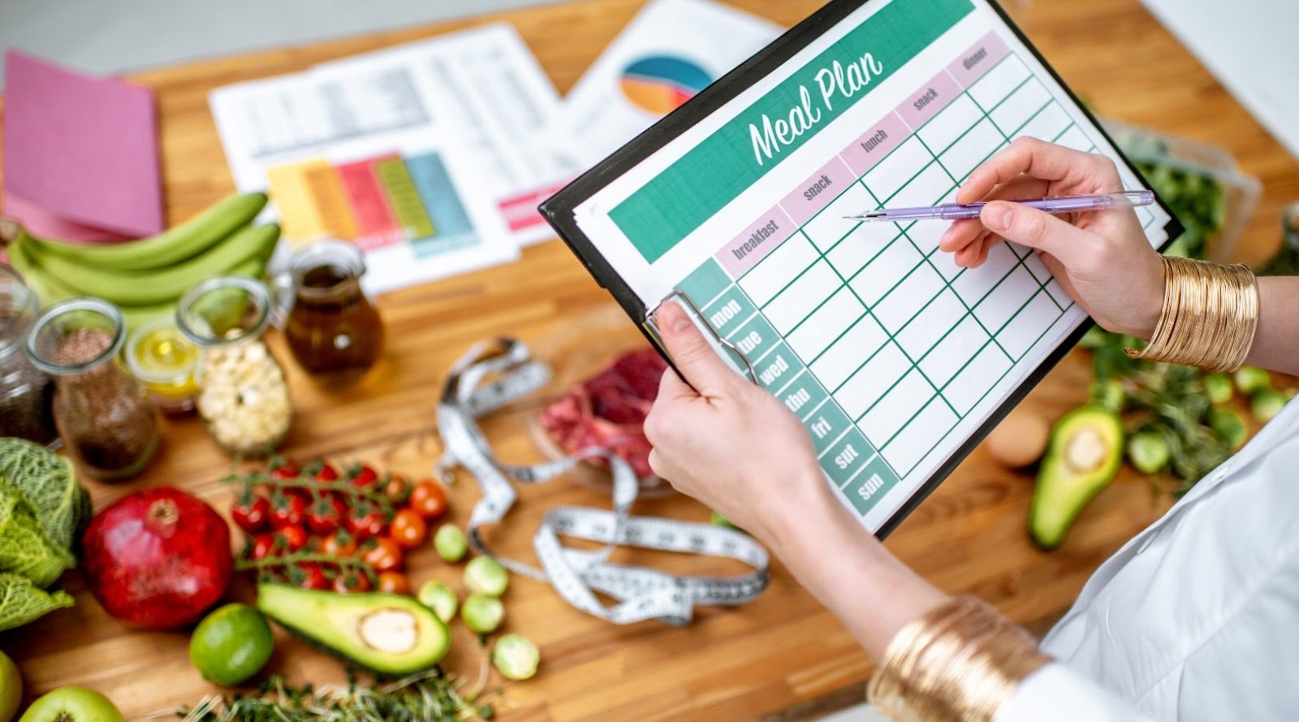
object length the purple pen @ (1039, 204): 15.5 cm.
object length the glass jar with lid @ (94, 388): 10.9 cm.
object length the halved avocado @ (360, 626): 11.0 cm.
